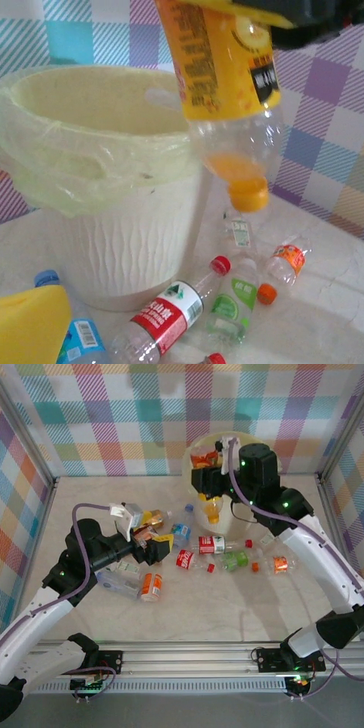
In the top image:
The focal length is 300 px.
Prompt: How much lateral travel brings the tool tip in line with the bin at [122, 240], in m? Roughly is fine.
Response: Maybe 0.12 meters to the left.

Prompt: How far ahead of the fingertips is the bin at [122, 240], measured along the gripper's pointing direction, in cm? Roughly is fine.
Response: 23 centimeters from the fingertips.

